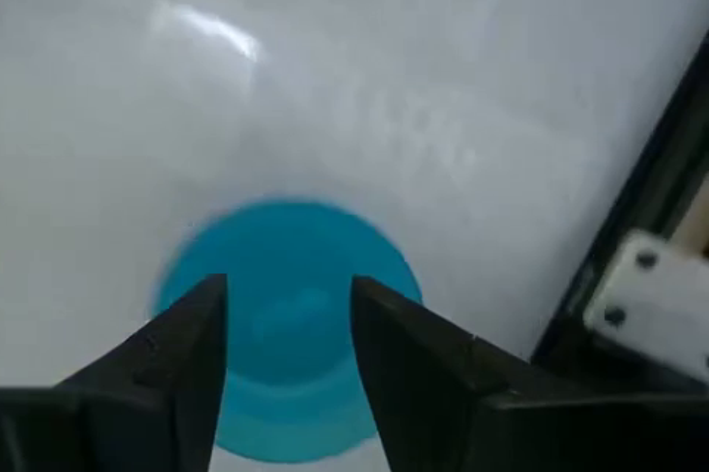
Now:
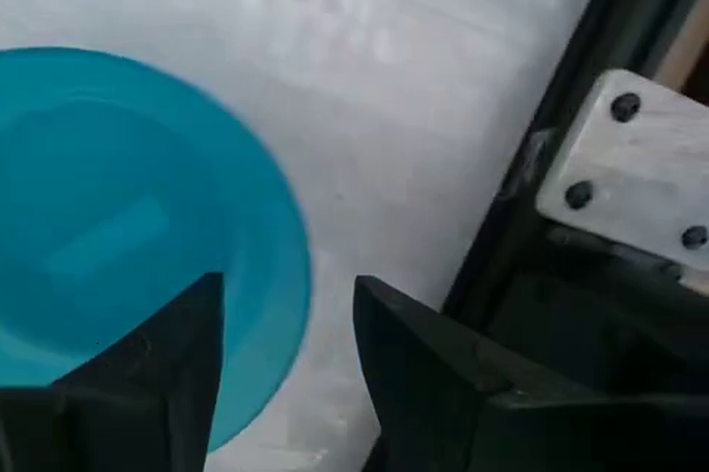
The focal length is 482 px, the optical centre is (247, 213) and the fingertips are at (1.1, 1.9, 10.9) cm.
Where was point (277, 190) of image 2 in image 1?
[407, 280]
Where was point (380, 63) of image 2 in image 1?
[466, 182]
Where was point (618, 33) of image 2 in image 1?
[654, 188]
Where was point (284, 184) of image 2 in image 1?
[412, 275]
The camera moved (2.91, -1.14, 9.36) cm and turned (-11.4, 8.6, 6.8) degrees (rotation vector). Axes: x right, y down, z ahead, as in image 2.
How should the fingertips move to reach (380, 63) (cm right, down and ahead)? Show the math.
Match in image 1: (466, 182)
Lens distortion: small
Corrected for the turn = (466, 182) rotated by (11.4, -8.6, -6.8) degrees = (379, 66)
Parallax in y = 66 - 63 = 3 px, too small to triangulate
Depth by eye ≈ 15.2 cm
Right of the camera = (x - centre x) × depth / focal length = (380 - 247) × 15.2 / 482 = 4.2 cm
Down from the camera = (y - centre y) × depth / focal length = (63 - 213) × 15.2 / 482 = -4.7 cm
From the fingertips = (right, down, depth) - fingertips = (4.2, -4.7, 15.2) - (1.1, 1.9, 10.9) = (3.1, -6.6, 4.3) cm
Between the fingers? no
